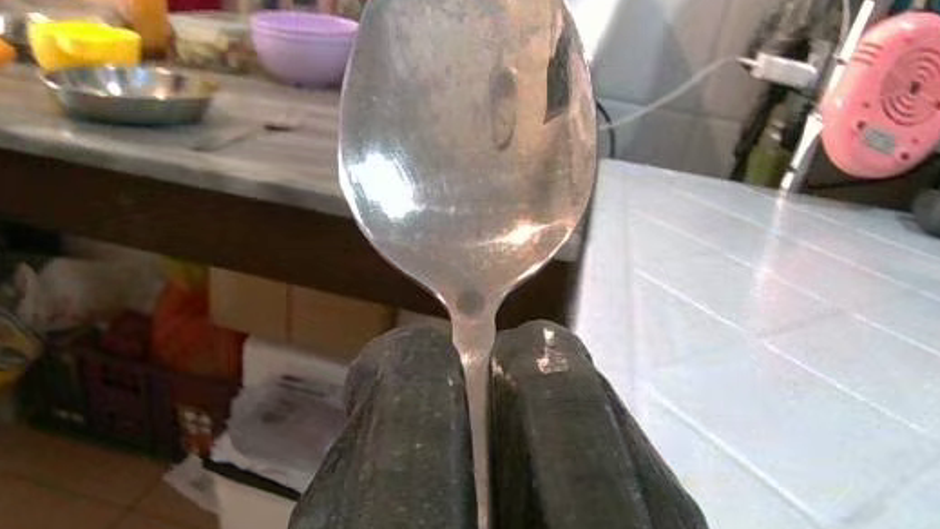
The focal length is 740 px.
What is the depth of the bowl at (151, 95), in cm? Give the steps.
Physical size ≈ 13.6 cm
Opposite edges: (55, 95), (212, 95)
Size in pixels = 212 - 55 = 157 px
Depth = focal length * physical size / size in pixels = 740 * 13.6 / 157 = 64.1 cm
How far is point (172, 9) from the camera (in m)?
1.165
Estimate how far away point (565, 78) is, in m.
0.117
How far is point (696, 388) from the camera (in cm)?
34.5
